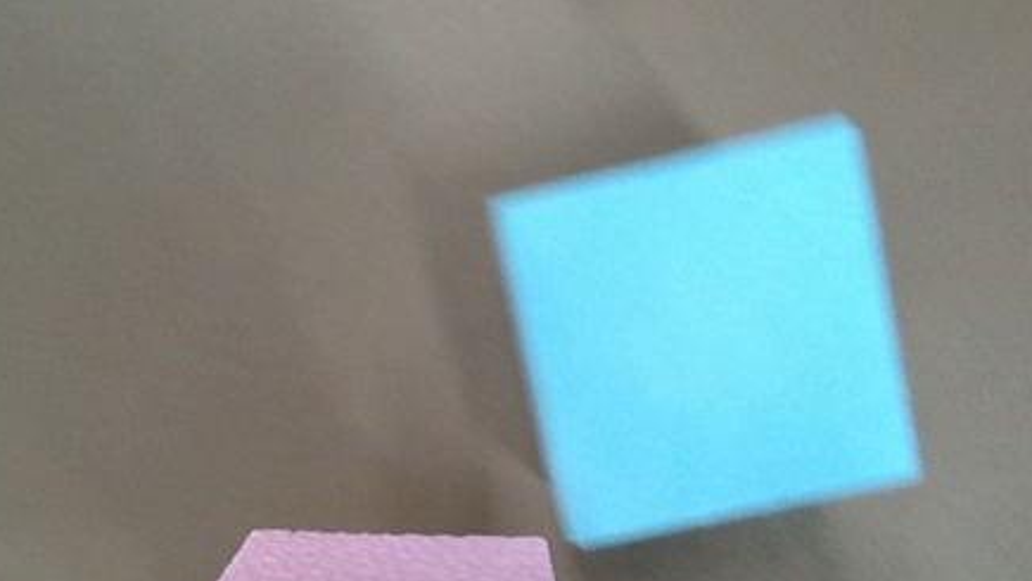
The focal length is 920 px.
the light blue block width (real) (m)	0.059
